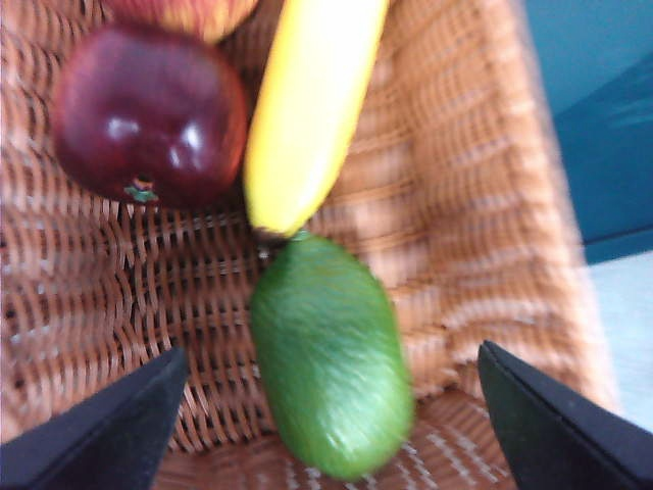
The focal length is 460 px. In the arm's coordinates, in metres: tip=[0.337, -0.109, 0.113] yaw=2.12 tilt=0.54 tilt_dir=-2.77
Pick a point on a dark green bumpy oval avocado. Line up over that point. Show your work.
Dark green bumpy oval avocado: at (333, 357)
Where the gripper would land: (329, 352)
Gap right in the picture ≈ 0.002 m
Gap up in the picture ≈ -0.001 m
Picture right, in the arm's axes = (cos(yaw), sin(yaw)) = (cos(2.12), sin(2.12)) = (-0.522, 0.853)
Picture up, in the arm's axes = (-sin(yaw), cos(yaw)) = (-0.853, -0.522)
Move = gap right · picture right + gap up · picture up = 0.002 · (-0.522, 0.853) + (-0.001) · (-0.853, -0.522) = (0.000, 0.002) m
New position = tip + move = (0.337, -0.109) + (0.000, 0.002) = (0.337, -0.107) m
Distance to move = √(0.000² + 0.002²) = 0.002 m
Lined up before the move (within 0.02 m)? 0.002 < 0.02, so yes
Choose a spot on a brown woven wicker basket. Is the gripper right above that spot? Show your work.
Brown woven wicker basket: at (459, 205)
Where the gripper would land: (329, 352)
Gap right in the picture ≈ 0.057 m
Gap up in the picture ≈ 0.057 m
Picture right, in the arm's axes = (cos(yaw), sin(yaw)) = (cos(2.12), sin(2.12)) = (-0.522, 0.853)
Picture up, in the arm's axes = (-sin(yaw), cos(yaw)) = (-0.853, -0.522)
Move = gap right · picture right + gap up · picture up = 0.057 · (-0.522, 0.853) + 0.057 · (-0.853, -0.522) = (-0.078, 0.019) m
New position = tip + move = (0.337, -0.109) + (-0.078, 0.019) = (0.259, -0.090) m
Distance to move = √((-0.078)² + 0.019²) = 0.080 m
Lined up (within 0.02 m)? 0.080 ≥ 0.02, so no
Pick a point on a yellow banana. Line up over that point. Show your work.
Yellow banana: at (307, 112)
Where the gripper would land: (329, 352)
Gap right in the picture ≈ -0.006 m
Gap up in the picture ≈ 0.086 m
Picture right, in the arm's axes = (cos(yaw), sin(yaw)) = (cos(2.12), sin(2.12)) = (-0.522, 0.853)
Picture up, in the arm's axes = (-sin(yaw), cos(yaw)) = (-0.853, -0.522)
Move = gap right · picture right + gap up · picture up = -0.006 · (-0.522, 0.853) + 0.086 · (-0.853, -0.522) = (-0.070, -0.050) m
New position = tip + move = (0.337, -0.109) + (-0.070, -0.050) = (0.267, -0.159) m
Distance to move = √((-0.070)² + (-0.050)²) = 0.086 m
Lined up before the move (within 0.02 m)? 0.086 ≥ 0.02, so no
